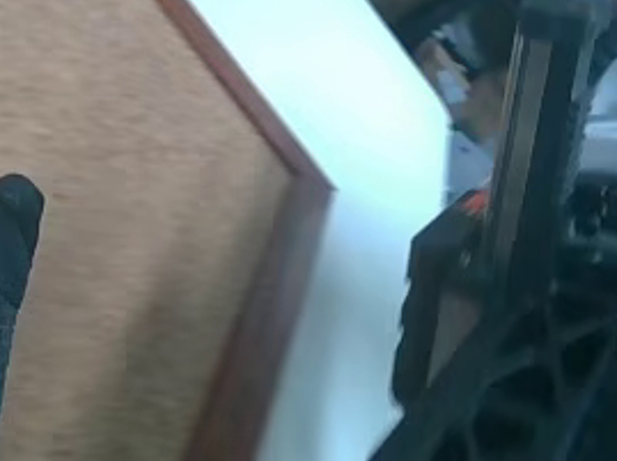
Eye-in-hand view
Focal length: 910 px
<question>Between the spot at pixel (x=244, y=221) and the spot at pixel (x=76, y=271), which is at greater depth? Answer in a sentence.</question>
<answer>Between the spot at pixel (x=244, y=221) and the spot at pixel (x=76, y=271), the more distant from the lens is the spot at pixel (x=244, y=221).</answer>
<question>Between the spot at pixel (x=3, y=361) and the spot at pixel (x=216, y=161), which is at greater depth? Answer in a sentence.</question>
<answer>Between the spot at pixel (x=3, y=361) and the spot at pixel (x=216, y=161), the more distant from the lens is the spot at pixel (x=216, y=161).</answer>
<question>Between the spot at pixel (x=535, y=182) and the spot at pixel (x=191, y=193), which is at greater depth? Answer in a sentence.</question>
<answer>Between the spot at pixel (x=535, y=182) and the spot at pixel (x=191, y=193), the more distant from the lens is the spot at pixel (x=191, y=193).</answer>
